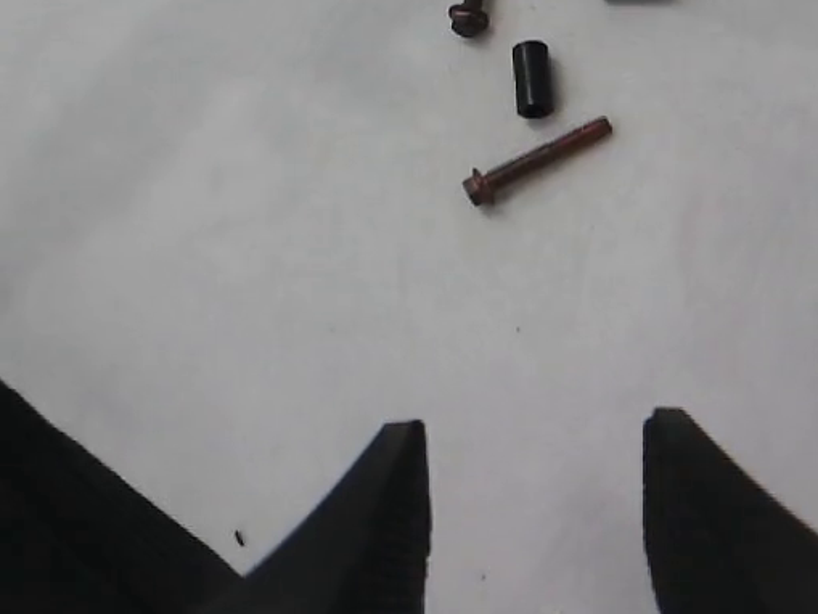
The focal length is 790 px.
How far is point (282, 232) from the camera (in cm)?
38.9
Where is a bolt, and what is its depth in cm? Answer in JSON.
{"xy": [478, 187], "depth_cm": 34.7}
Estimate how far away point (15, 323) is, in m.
0.43
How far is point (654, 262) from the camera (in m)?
0.33
